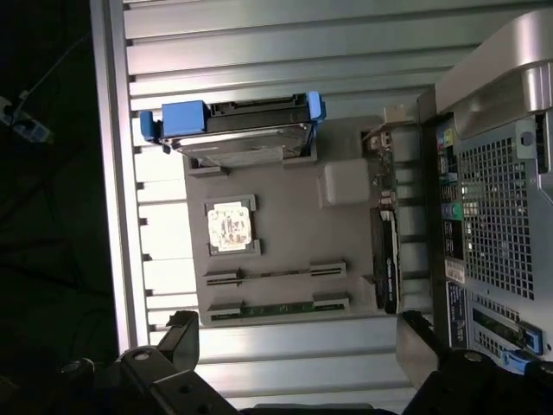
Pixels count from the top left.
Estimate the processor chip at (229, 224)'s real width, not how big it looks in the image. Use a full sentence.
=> The physical width of the processor chip at (229, 224) comes out to 4.3 centimetres.
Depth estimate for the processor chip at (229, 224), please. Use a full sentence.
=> The processor chip at (229, 224) sits 34.6 centimetres from the camera.
